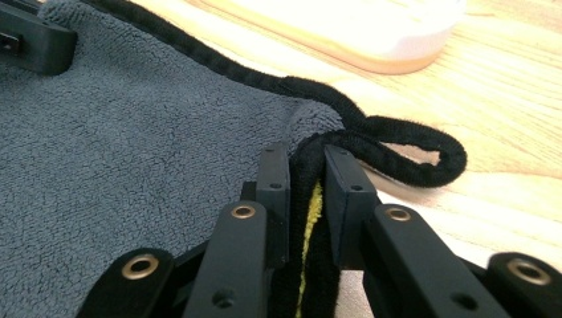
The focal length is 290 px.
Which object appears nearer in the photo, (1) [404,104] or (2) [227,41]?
(1) [404,104]

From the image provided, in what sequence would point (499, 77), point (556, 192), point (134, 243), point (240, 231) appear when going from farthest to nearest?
point (499, 77)
point (556, 192)
point (134, 243)
point (240, 231)

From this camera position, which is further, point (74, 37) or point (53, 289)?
point (74, 37)

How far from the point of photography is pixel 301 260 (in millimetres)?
83

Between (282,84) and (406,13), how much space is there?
0.291ft

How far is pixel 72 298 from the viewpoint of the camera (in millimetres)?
78

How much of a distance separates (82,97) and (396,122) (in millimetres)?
128

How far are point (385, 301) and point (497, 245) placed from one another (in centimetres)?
7.3

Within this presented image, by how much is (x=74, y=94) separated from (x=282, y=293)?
0.12 metres

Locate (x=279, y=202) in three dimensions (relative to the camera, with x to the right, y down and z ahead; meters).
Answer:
(0.000, 0.011, 0.074)

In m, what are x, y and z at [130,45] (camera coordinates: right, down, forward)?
(-0.068, -0.051, 0.129)

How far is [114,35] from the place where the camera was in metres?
0.13

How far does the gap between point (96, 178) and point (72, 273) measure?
31 mm

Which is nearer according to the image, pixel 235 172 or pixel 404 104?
pixel 235 172

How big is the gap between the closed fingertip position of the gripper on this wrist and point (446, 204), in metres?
0.06

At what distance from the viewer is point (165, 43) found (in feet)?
0.43

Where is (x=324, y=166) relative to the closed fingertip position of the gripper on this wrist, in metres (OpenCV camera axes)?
(0.005, -0.004, -0.020)

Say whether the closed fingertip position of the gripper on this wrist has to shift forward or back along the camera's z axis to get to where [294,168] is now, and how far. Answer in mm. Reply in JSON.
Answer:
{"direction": "back", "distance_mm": 19}

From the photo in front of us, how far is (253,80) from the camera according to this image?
0.13 metres

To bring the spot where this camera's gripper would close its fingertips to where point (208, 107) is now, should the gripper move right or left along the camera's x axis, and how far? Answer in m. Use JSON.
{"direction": "left", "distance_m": 0.039}

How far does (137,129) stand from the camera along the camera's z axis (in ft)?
0.37

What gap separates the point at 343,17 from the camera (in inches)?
6.06

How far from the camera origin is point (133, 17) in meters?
0.13

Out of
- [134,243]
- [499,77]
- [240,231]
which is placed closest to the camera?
[240,231]

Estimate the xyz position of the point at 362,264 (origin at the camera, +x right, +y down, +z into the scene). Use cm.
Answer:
(2.2, 2.8, 7.7)

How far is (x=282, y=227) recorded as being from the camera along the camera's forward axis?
0.08 m

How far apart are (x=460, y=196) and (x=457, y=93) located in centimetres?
5.8
